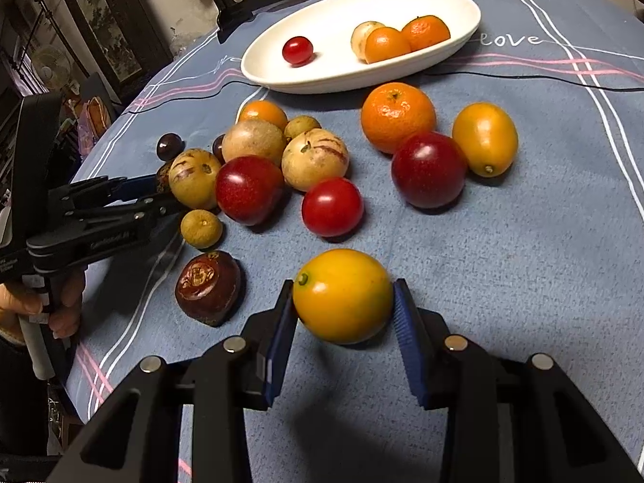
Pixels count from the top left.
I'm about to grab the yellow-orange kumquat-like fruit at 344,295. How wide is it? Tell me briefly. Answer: roughly 3.7 cm
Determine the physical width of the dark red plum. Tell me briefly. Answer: About 3.7 cm across.
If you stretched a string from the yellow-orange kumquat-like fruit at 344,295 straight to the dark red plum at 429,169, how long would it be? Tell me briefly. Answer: Around 6.8 cm, point to point.
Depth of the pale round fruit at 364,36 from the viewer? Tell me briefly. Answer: 22.1 cm or so.
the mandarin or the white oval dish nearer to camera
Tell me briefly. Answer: The mandarin sits closer.
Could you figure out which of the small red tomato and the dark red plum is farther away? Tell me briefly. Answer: My answer is the small red tomato.
